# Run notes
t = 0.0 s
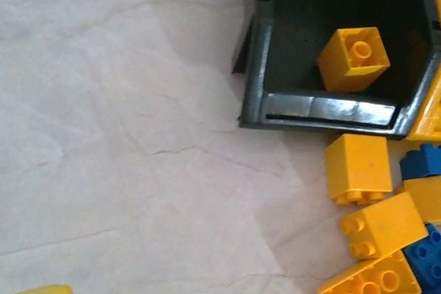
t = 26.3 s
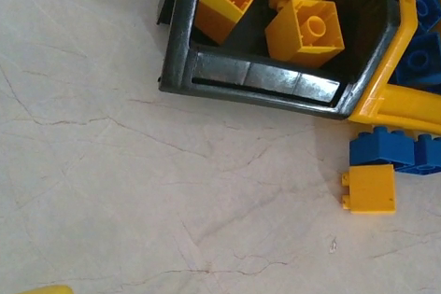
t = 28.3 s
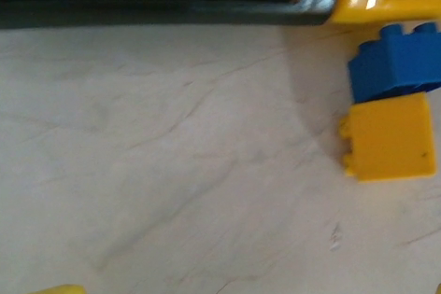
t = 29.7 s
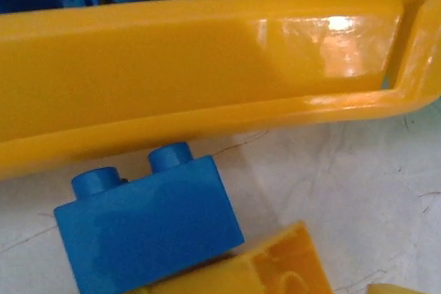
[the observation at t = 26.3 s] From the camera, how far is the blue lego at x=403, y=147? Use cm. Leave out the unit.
25.0
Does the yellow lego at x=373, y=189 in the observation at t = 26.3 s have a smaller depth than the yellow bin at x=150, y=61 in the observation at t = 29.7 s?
No.
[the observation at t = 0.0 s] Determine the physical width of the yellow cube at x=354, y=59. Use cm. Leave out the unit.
5.0
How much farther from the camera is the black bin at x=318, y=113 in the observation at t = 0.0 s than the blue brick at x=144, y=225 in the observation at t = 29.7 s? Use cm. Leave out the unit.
16.9
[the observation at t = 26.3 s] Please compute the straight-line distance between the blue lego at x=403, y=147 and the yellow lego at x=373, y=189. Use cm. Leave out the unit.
3.7
